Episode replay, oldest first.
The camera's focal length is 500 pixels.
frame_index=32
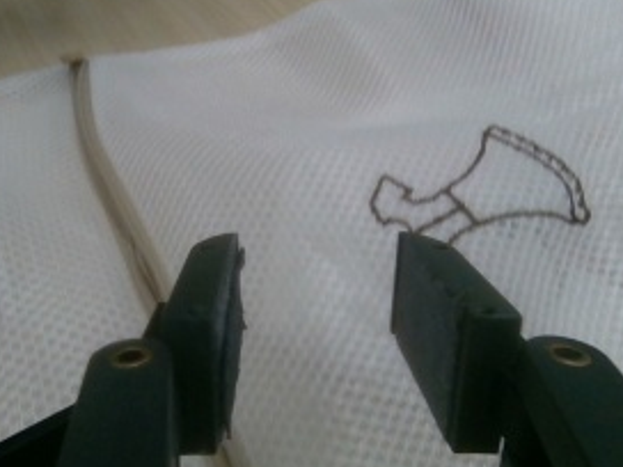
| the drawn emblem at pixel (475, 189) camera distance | 22 cm |
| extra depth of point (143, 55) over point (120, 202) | 7 cm |
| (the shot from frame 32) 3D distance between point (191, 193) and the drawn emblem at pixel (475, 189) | 12 cm |
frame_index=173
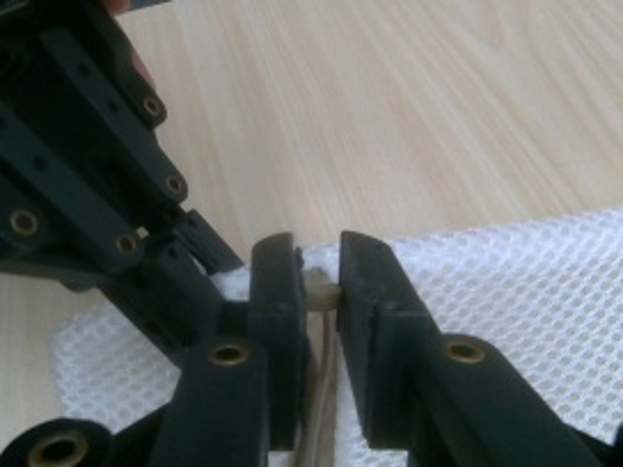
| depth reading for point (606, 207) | 19 cm |
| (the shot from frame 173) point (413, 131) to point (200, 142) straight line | 9 cm |
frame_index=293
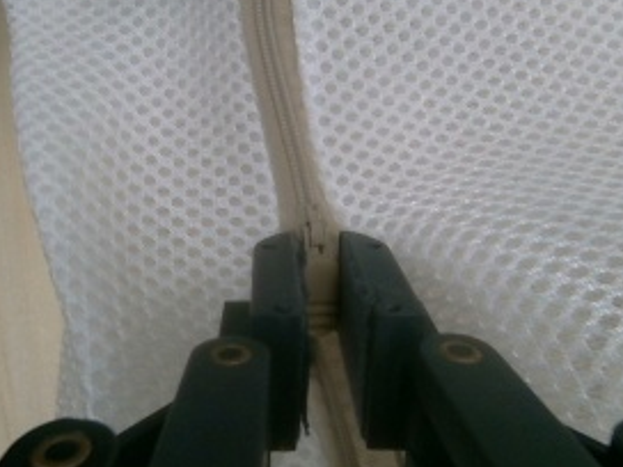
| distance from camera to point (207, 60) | 12 cm |
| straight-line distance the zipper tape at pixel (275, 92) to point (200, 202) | 3 cm |
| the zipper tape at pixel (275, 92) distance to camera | 11 cm |
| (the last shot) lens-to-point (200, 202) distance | 10 cm |
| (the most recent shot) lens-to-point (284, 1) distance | 12 cm |
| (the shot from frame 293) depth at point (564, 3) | 13 cm |
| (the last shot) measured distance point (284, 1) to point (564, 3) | 7 cm |
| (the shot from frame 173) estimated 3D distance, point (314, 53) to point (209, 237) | 12 cm |
